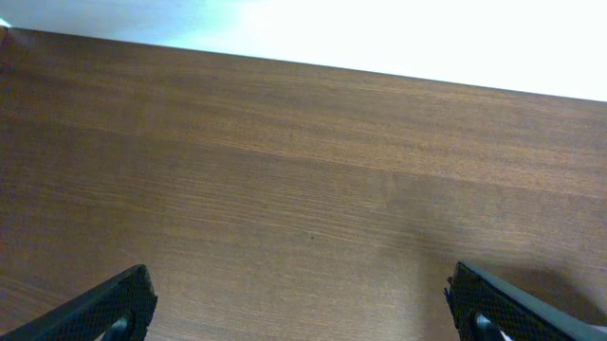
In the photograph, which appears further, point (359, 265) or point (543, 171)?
point (543, 171)

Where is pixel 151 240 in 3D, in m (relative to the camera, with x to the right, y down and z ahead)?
(-0.207, 0.093, 0.414)

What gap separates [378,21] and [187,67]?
0.959 ft

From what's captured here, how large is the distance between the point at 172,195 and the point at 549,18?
0.496m

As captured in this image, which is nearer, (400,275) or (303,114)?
(400,275)

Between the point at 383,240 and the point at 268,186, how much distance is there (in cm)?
17.2

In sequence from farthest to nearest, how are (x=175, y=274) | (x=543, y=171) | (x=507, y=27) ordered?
1. (x=543, y=171)
2. (x=175, y=274)
3. (x=507, y=27)

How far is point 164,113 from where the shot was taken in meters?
0.457

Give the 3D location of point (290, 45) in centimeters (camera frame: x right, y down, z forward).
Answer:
(-2.0, -17.9, 43.8)

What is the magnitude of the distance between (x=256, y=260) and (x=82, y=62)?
41.4cm

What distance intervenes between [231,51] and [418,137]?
0.310 m

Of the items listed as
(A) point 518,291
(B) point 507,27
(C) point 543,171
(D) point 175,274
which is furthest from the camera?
(C) point 543,171

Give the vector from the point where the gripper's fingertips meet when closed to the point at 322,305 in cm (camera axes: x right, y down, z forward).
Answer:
(2.5, 13.8, 29.7)

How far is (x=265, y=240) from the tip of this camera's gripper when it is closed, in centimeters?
32.7

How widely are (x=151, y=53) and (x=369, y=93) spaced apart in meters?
0.346

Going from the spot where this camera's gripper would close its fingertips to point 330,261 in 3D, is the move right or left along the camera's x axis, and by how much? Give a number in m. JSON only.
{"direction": "right", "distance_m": 0.035}

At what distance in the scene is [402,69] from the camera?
45.4 centimetres

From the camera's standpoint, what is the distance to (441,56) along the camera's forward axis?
0.409 m

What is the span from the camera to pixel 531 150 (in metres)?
0.438

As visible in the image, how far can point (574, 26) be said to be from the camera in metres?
0.326

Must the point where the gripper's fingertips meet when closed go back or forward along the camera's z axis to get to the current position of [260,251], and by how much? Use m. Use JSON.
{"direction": "forward", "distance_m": 0.314}

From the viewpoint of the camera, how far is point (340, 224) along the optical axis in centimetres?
41.6

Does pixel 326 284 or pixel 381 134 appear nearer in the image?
pixel 326 284

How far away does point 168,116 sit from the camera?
1.495ft

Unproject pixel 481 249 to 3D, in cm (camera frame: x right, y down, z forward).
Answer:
(23.5, 10.4, 40.7)

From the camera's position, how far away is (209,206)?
42.4 centimetres

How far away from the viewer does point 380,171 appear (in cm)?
43.3
